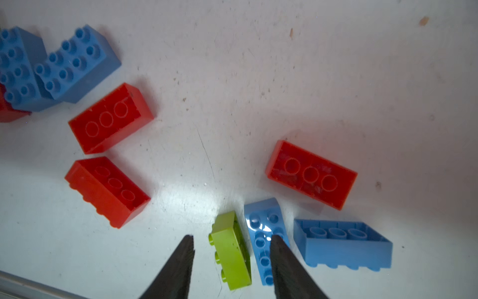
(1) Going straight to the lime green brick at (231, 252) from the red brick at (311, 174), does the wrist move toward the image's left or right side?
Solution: left
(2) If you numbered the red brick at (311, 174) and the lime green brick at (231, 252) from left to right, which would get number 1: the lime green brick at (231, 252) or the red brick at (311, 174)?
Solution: the lime green brick
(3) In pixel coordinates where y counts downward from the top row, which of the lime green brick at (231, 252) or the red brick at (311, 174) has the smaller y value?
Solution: the red brick
